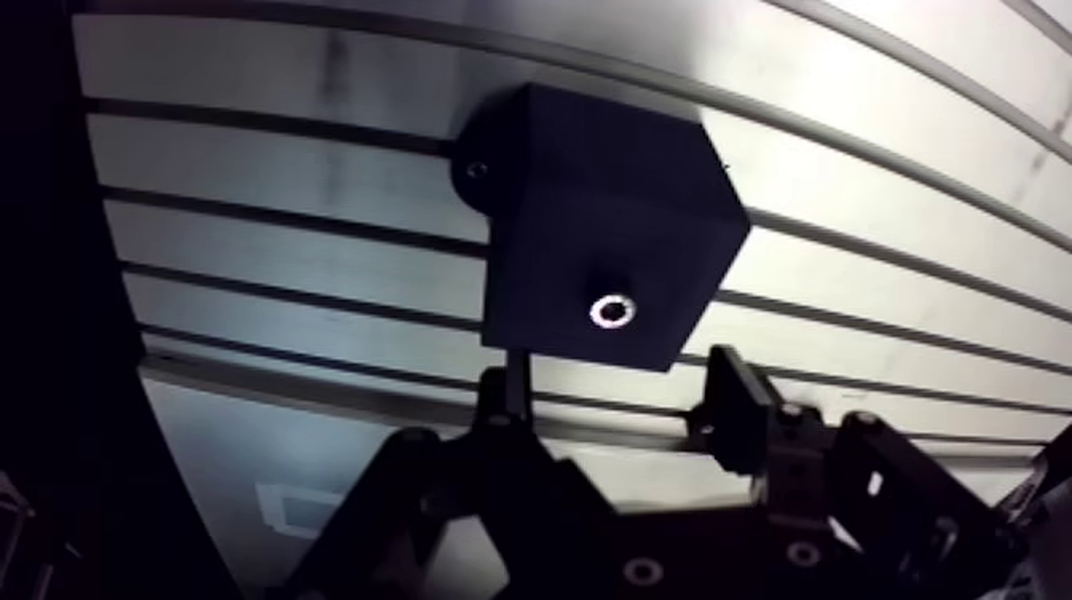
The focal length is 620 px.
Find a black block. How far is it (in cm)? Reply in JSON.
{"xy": [594, 177], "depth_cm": 18.5}
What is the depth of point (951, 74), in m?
0.208
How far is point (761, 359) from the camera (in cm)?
33.4
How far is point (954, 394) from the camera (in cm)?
37.2
